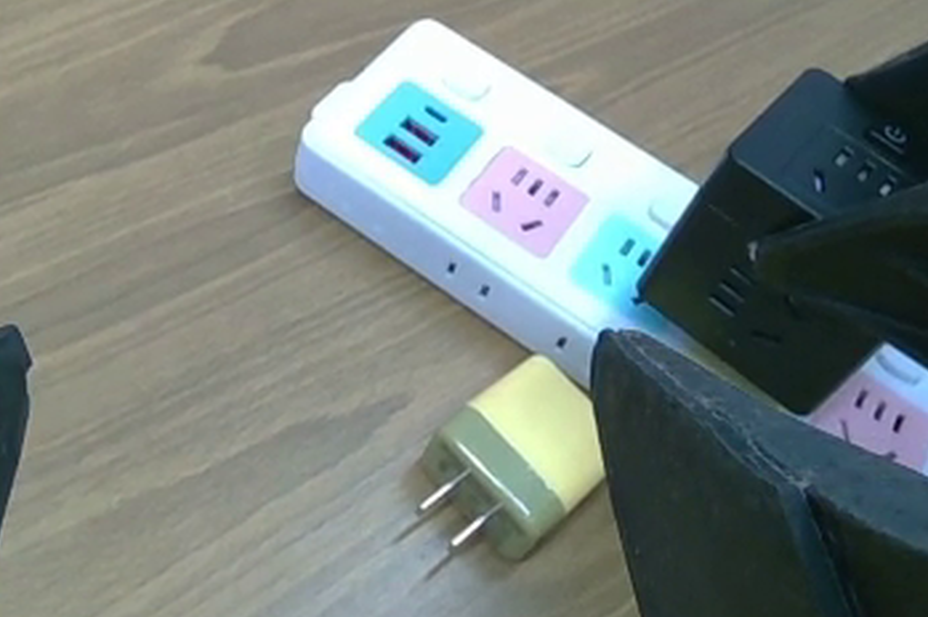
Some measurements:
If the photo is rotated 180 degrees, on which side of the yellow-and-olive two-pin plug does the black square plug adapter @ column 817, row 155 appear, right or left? left
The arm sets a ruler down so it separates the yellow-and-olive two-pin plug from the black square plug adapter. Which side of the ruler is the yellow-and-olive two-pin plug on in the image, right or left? left
